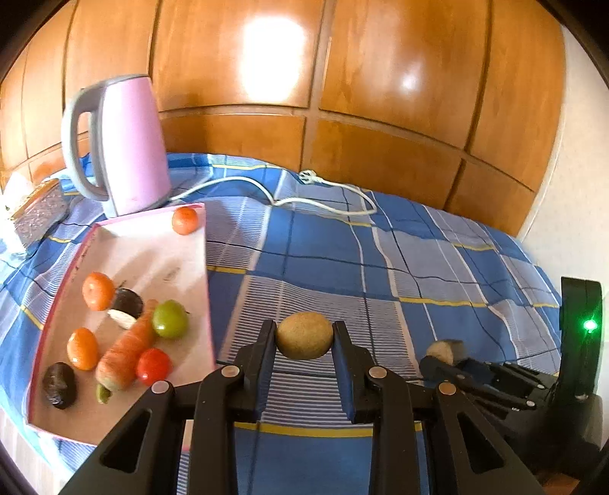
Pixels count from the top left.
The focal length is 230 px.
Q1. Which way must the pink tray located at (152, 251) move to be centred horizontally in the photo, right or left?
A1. right

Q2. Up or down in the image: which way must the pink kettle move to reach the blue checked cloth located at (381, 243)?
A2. down

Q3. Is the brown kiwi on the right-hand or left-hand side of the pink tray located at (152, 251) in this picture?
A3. right

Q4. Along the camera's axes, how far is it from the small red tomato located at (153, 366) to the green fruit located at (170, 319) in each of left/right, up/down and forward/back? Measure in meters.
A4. right 0.004 metres, up 0.031 metres, forward 0.028 metres

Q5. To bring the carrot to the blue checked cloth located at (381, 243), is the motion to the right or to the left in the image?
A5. right

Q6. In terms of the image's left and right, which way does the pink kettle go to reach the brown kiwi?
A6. right

